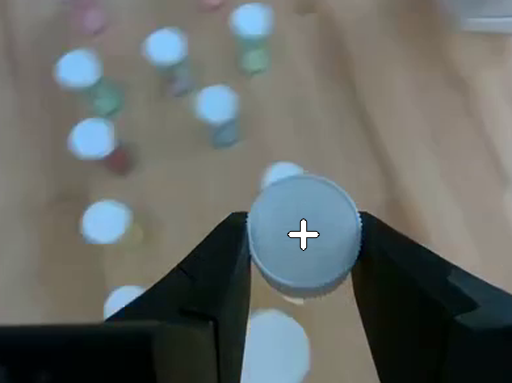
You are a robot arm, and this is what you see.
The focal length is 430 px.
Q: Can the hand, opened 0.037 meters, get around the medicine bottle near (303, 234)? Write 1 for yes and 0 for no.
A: 1
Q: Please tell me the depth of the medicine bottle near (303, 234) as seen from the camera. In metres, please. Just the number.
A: 0.096
